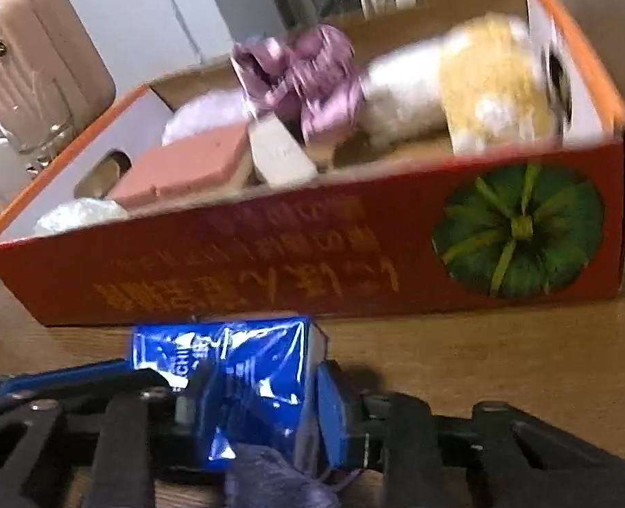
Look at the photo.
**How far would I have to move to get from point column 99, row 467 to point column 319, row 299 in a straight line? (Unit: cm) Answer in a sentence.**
The distance separating point column 99, row 467 and point column 319, row 299 is roughly 14.6 centimeters.

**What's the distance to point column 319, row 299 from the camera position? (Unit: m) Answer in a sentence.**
The camera sees point column 319, row 299 at a depth of 0.205 meters.

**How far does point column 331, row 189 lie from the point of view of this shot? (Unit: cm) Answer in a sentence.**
Point column 331, row 189 is at a depth of 16.3 centimeters.

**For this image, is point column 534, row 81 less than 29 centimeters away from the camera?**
yes

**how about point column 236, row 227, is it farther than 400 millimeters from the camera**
no

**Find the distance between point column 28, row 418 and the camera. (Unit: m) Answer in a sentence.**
The camera is separated from point column 28, row 418 by 0.079 meters.

